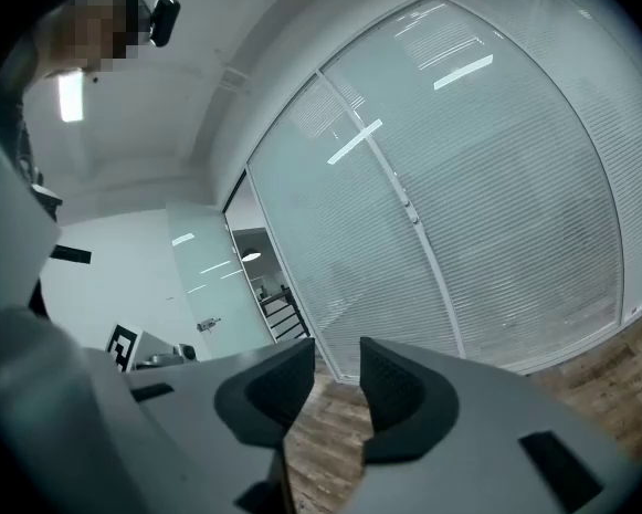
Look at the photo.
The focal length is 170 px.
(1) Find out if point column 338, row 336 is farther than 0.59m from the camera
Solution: Yep.
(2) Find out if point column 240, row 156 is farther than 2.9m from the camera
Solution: Nope.
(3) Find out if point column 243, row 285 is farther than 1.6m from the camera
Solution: Yep.
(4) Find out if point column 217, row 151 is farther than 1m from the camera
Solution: Yep.
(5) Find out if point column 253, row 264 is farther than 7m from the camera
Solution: Nope.
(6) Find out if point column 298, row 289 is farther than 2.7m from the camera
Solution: Nope.
